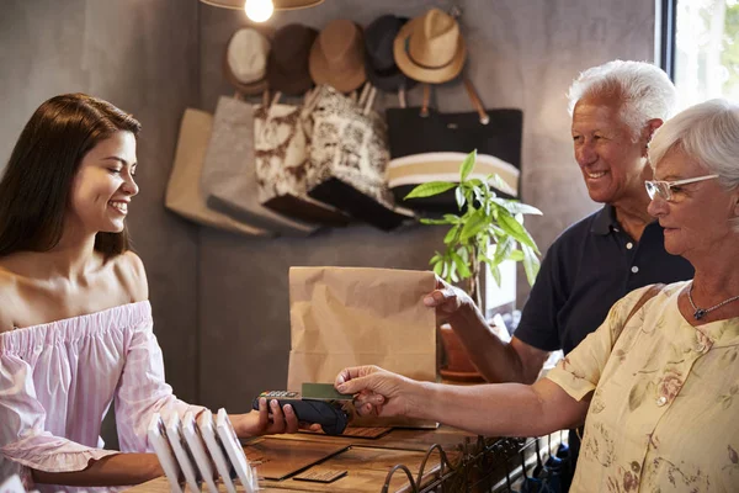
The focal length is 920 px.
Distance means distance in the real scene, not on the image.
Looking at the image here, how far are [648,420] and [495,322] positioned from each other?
1097 mm

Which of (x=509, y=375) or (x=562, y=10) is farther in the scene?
(x=562, y=10)

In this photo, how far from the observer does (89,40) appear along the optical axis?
12.3ft

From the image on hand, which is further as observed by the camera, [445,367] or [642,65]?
[445,367]

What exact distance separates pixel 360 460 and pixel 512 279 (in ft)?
5.80

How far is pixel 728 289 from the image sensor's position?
169 centimetres

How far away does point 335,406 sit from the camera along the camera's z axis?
6.04 feet

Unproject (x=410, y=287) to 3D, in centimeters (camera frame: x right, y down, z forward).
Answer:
(9, 9, 202)

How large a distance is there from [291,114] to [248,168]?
315mm

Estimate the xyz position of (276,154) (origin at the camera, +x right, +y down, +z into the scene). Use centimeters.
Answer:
(-39, -38, 387)

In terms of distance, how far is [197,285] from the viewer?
4422 millimetres

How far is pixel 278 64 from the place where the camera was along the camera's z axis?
4031 mm

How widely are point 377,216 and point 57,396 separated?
190cm

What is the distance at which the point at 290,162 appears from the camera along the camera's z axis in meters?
3.83

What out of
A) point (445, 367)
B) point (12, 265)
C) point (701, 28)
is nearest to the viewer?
point (12, 265)

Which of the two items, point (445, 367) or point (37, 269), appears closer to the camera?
point (37, 269)

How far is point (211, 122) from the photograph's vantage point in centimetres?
420

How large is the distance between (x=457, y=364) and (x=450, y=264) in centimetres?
54

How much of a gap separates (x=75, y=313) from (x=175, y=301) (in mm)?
2036

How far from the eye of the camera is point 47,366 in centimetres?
215

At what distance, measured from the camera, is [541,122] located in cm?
376

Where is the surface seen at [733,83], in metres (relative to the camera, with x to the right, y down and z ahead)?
(1.40, -0.63, 3.55)

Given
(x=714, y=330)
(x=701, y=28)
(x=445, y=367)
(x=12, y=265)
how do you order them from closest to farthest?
1. (x=714, y=330)
2. (x=12, y=265)
3. (x=445, y=367)
4. (x=701, y=28)
